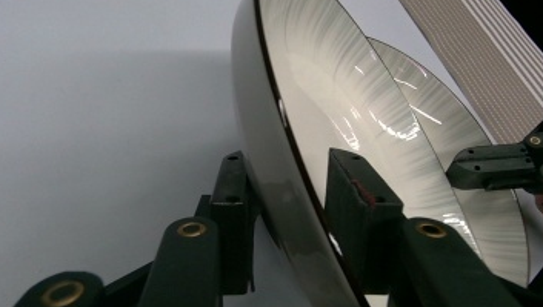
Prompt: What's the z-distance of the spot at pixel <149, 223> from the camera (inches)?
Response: The spot at pixel <149, 223> sits about 5.7 in away.

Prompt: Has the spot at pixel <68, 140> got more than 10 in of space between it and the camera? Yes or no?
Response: No.

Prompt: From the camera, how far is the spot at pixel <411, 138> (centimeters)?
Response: Estimated at 21.5 cm.

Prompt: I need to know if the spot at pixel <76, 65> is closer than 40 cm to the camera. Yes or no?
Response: Yes.

